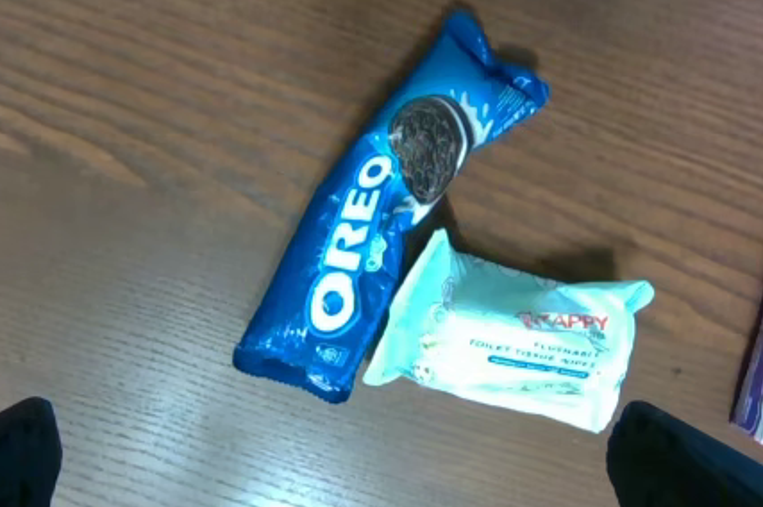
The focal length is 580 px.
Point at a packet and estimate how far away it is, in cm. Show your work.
Pixel: (503, 336)
Edge pixels: (393, 304), (628, 363)
Apparent size = sqrt((628 - 393)^2 + (363 - 304)^2) = 242 px
True size ≈ 11.1 cm
Distance from the camera = focal length * true size / apparent size = 580 * 11.1 / 242 = 26.6 cm
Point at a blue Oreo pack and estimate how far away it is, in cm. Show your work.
Pixel: (467, 95)
Edge pixels: (275, 380), (493, 53)
Apparent size = sqrt((493 - 275)^2 + (380 - 53)^2) = 393 px
True size ≈ 18.8 cm
Distance from the camera = focal length * true size / apparent size = 580 * 18.8 / 393 = 27.7 cm
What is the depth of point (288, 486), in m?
0.302
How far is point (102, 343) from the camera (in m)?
0.296
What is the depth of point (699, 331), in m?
0.300
